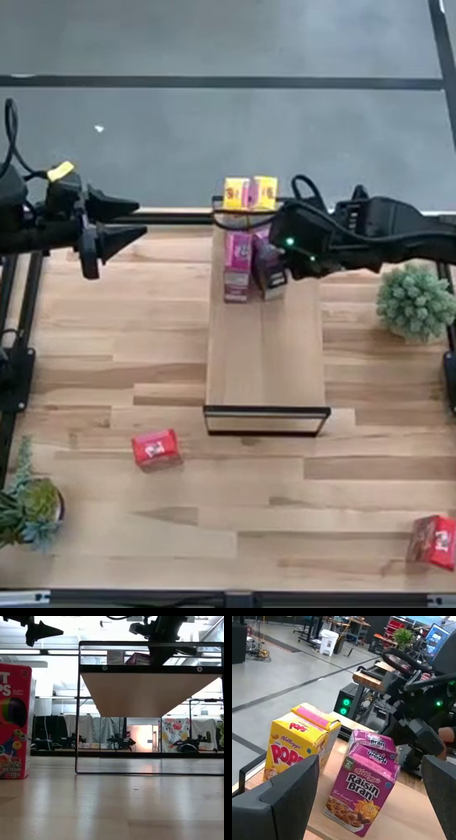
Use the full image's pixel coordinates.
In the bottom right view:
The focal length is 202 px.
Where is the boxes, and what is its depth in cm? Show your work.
Pixel: (365, 779)
Edge pixels: (337, 775), (384, 802)
Apparent size = √((384 − 337)² + (802 − 775)²) = 54 px
Physical size ≈ 7.2 cm
Distance from the camera = focal length × physical size / apparent size = 202 × 7.2 / 54 = 26.9 cm
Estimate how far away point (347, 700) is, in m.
2.322
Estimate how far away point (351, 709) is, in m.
2.230
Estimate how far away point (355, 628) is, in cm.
530.1
